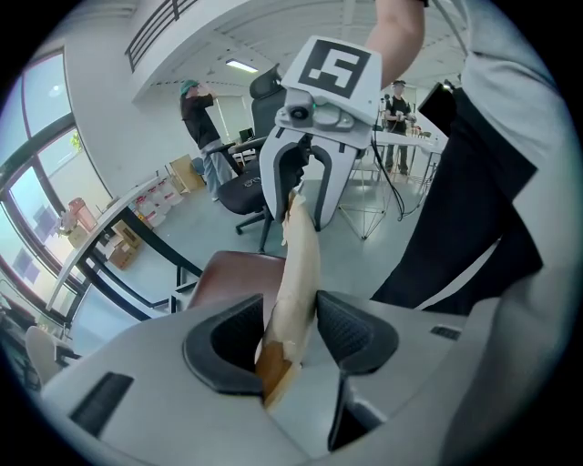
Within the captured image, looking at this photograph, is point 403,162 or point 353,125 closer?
point 353,125

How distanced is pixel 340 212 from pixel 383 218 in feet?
1.275

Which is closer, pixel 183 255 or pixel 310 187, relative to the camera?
pixel 183 255

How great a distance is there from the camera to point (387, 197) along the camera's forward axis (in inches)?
49.35

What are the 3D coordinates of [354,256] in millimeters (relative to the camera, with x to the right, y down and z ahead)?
(449, 187, 884)

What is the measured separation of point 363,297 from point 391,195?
1.173 meters

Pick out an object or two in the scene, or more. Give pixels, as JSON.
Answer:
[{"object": "rail", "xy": [176, 13]}]

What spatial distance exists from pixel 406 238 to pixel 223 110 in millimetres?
5993

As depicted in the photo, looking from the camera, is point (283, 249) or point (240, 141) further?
point (240, 141)

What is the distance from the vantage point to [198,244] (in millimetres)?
1289

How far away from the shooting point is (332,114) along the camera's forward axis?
11.1 cm

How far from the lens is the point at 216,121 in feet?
11.395

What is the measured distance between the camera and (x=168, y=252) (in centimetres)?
66.3

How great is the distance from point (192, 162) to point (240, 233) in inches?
123.09

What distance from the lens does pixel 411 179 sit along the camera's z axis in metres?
1.446

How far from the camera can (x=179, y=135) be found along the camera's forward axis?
244.0 cm

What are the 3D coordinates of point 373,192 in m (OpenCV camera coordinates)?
(0.922, -0.409, 1.353)

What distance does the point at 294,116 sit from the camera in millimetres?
119
